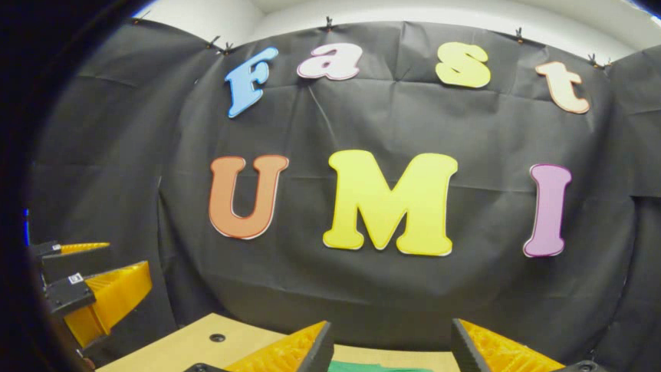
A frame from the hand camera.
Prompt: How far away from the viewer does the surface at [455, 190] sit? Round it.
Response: 61 centimeters

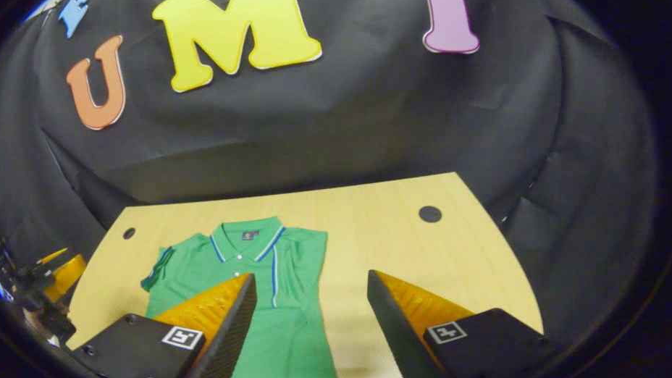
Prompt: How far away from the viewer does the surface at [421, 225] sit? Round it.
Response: 47 centimeters

